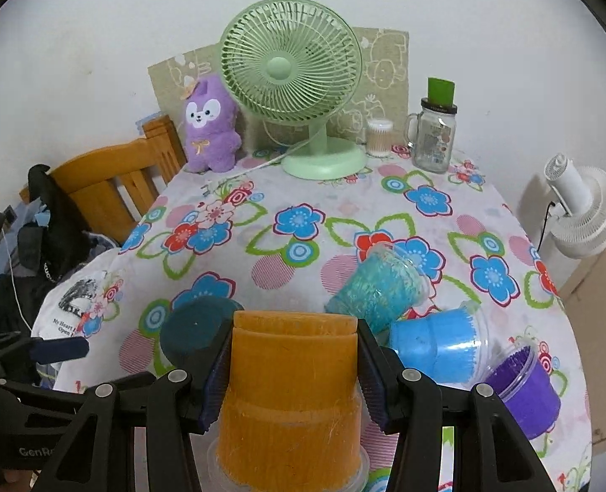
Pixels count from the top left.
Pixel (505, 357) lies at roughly 19.2 cm from the camera.
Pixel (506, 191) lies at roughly 59.3 cm from the camera.
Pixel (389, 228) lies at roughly 34.9 cm from the camera.
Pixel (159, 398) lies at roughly 5.7 cm from the camera.
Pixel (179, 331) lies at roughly 14.2 cm from the camera.
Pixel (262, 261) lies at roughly 32.6 cm from the camera.
